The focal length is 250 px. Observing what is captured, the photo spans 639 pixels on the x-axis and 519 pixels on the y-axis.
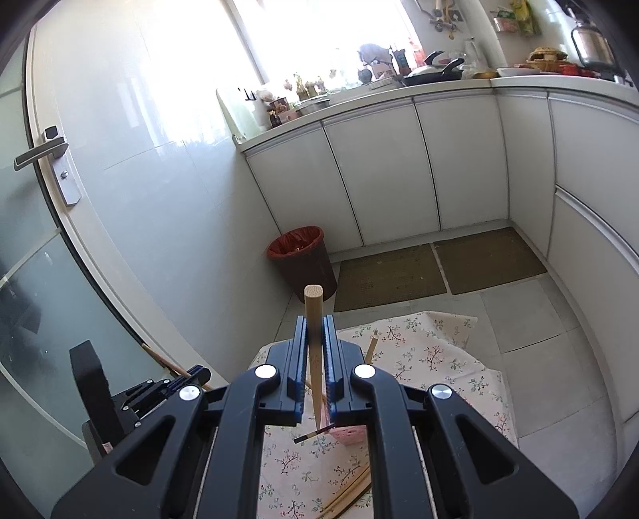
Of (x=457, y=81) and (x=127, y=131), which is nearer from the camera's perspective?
(x=127, y=131)

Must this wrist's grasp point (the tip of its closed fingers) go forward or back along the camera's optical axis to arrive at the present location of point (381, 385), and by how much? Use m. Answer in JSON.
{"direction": "back", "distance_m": 0.061}

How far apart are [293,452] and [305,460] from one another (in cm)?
3.4

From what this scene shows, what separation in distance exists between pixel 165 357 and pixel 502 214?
145.7 cm

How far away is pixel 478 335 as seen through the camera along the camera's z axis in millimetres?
688

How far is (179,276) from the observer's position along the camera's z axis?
0.649m

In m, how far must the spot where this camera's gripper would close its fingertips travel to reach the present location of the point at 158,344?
0.458

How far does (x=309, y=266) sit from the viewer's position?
1.045 meters

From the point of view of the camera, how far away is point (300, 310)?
46.12 inches

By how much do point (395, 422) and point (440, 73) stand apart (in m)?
1.263

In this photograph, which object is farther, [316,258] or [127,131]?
[316,258]

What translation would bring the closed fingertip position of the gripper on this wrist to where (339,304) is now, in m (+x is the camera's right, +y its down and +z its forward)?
(0.107, 0.147, 0.965)

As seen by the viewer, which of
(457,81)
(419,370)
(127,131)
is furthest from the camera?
(457,81)

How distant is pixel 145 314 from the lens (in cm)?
40.7

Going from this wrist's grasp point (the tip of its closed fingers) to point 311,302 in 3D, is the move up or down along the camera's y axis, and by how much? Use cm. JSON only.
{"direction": "up", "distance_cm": 2.0}

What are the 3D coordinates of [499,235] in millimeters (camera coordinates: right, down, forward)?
(960, -149, 1023)

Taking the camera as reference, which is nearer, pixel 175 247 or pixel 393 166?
pixel 175 247

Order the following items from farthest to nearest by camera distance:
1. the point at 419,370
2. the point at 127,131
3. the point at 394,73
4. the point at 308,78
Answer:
the point at 308,78 > the point at 394,73 > the point at 127,131 > the point at 419,370

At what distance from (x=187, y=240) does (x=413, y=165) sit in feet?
3.080

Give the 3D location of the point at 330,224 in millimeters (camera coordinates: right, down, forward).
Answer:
(74, -197, 1215)

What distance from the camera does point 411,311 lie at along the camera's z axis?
2.972 feet

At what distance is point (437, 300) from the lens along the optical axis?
89.4cm

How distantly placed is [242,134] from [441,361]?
1.183m

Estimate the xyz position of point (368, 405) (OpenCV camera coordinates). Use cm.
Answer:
(1.6, 4.4, 6.6)

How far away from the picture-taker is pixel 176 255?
0.650 m

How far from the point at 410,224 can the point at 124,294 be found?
1.160 metres

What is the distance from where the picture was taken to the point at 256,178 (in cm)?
113.6
